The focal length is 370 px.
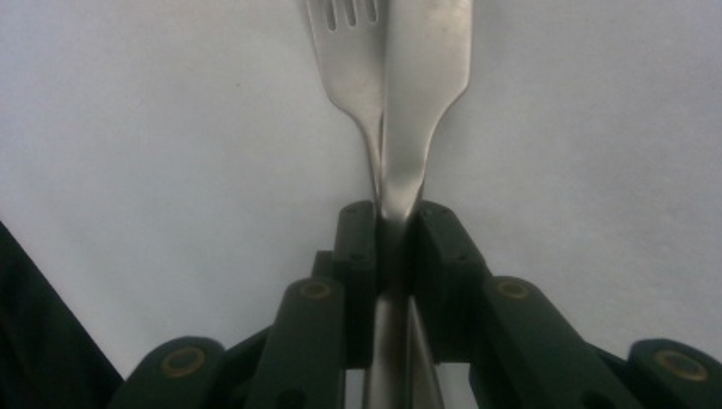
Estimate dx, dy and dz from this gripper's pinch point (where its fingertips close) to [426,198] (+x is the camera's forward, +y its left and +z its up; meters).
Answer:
(-0.017, -0.008, 0.008)

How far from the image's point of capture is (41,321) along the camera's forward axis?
123 mm

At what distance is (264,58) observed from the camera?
0.364 ft

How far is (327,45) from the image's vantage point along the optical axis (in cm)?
10.7

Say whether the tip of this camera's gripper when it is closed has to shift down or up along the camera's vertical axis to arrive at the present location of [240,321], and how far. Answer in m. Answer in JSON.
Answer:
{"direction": "down", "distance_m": 0.030}

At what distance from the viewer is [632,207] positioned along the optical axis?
10.6 centimetres

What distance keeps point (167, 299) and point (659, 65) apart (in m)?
0.162

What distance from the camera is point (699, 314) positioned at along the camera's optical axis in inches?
4.18

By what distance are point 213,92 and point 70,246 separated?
0.069 metres

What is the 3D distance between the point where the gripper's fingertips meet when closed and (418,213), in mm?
25

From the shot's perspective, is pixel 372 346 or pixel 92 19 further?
pixel 92 19

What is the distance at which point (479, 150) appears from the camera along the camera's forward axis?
0.354 ft

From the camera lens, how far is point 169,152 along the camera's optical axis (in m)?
0.115

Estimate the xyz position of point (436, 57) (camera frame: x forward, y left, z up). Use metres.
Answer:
(0.084, -0.017, 0.034)

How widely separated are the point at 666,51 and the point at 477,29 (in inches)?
2.09

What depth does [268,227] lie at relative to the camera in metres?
0.114

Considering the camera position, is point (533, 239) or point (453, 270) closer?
point (453, 270)

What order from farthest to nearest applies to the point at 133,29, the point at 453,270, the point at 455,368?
the point at 133,29 > the point at 455,368 > the point at 453,270

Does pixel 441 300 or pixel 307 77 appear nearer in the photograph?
pixel 441 300

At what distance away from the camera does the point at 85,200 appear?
0.118m

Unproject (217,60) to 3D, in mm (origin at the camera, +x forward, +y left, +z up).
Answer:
(112, 44, 44)

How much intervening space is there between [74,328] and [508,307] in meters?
0.136

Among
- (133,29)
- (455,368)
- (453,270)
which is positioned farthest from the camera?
(133,29)

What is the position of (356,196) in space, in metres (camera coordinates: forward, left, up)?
(0.110, 0.001, 0.002)

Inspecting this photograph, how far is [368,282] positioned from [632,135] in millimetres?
90

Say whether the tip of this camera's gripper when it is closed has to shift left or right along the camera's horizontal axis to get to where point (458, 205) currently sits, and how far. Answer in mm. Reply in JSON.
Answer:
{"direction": "right", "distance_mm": 20}

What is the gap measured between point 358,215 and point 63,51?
11.0 centimetres
